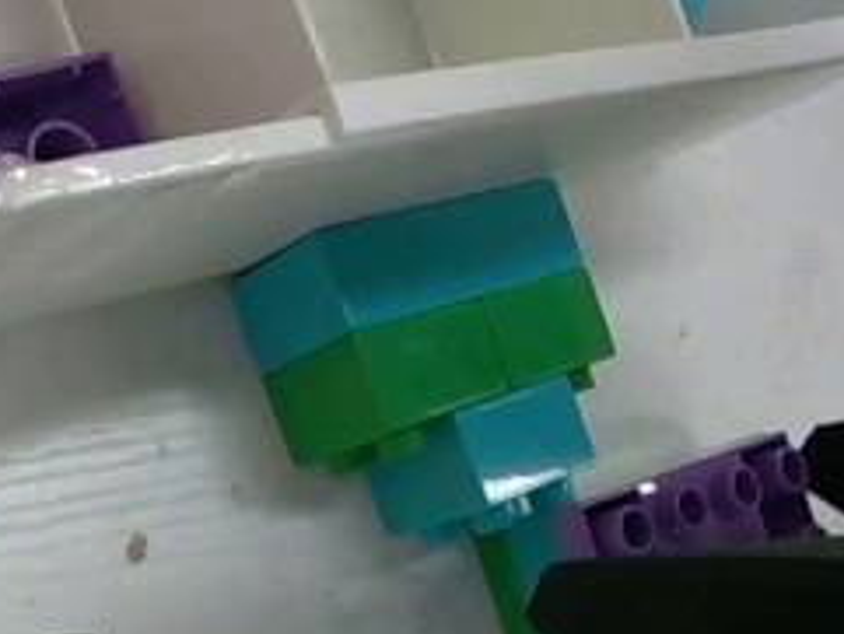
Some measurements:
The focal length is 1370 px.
Cropping slivers off the image's upper edge, which object is lost sooner, the green brick at pixel 351,404 or the purple lego at pixel 54,113?
the purple lego
From the camera's viewpoint, on which side of the green brick at pixel 351,404 is the purple lego at pixel 54,113 not located: left or right?
right
Sweeping across the picture rightward, which of the purple lego at pixel 54,113 or the green brick at pixel 351,404 gets touched last?
the green brick
